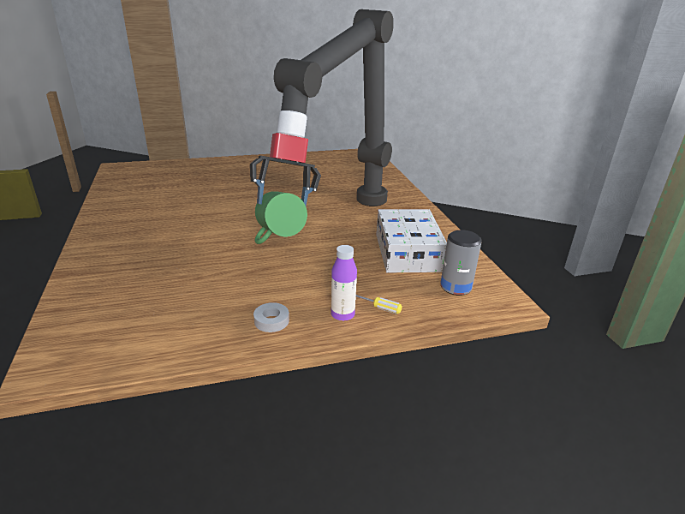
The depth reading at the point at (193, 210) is 1.309 metres.
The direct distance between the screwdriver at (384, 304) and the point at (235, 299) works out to 0.297 metres.
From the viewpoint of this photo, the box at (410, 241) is 1.045 metres away.
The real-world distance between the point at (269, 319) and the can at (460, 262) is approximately 0.386 metres.
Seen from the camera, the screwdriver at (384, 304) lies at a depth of 0.934 metres.
